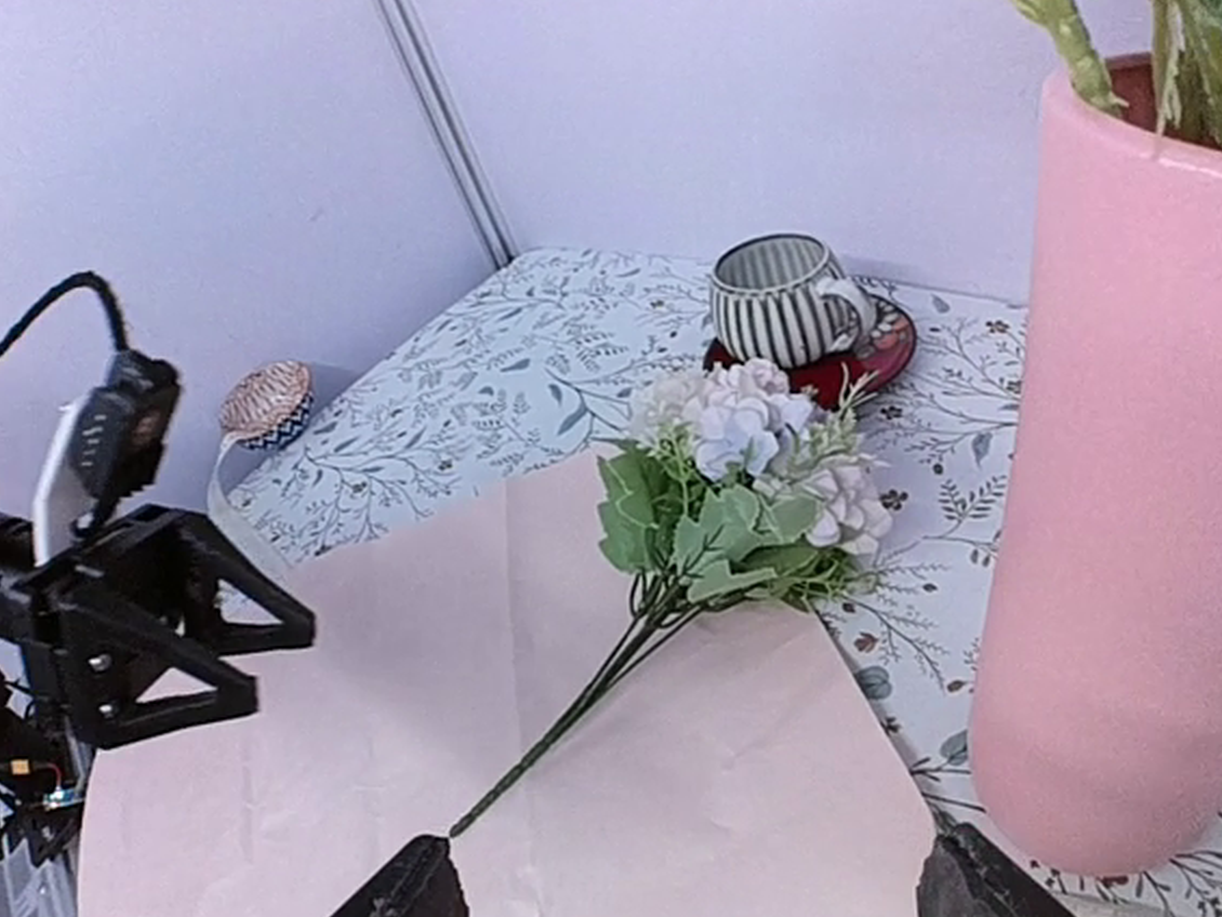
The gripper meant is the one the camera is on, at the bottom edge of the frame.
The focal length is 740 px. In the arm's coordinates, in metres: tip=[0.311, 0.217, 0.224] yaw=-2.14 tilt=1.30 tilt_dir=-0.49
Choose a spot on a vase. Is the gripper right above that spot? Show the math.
Vase: pixel (1156, 479)
Going straight down, the gripper lands: below the image
Offset right in the image ~ 0.091 m
Offset up in the image ~ 0.055 m
Image right, in the arm's axes = (cos(yaw), sin(yaw)) = (cos(-2.14), sin(-2.14)) = (-0.539, -0.842)
Image up, in the arm's axes = (-sin(yaw), cos(yaw)) = (0.842, -0.539)
Move = offset right * image right + offset up * image up = 0.091 * (-0.539, -0.842) + 0.055 * (0.842, -0.539) = (-0.003, -0.106) m
Goal = tip + move = (0.311, 0.217) + (-0.003, -0.106) = (0.308, 0.111) m
Distance to move = sqrt((-0.003)**2 + (-0.106)**2) = 0.106 m
Lined up (within 0.02 m)? 0.106 >= 0.02, so no
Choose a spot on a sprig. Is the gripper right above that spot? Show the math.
Sprig: pixel (740, 468)
Going straight down, the gripper lands: below the image
Offset right in the image ~ -0.005 m
Offset up in the image ~ 0.221 m
Image right, in the arm's axes = (cos(yaw), sin(yaw)) = (cos(-2.14), sin(-2.14)) = (-0.539, -0.842)
Image up, in the arm's axes = (-sin(yaw), cos(yaw)) = (0.842, -0.539)
Move = offset right * image right + offset up * image up = -0.005 * (-0.539, -0.842) + 0.221 * (0.842, -0.539) = (0.189, -0.115) m
Goal = tip + move = (0.311, 0.217) + (0.189, -0.115) = (0.500, 0.102) m
Distance to move = sqrt(0.189**2 + (-0.115)**2) = 0.221 m
Lined up (within 0.02 m)? 0.221 >= 0.02, so no
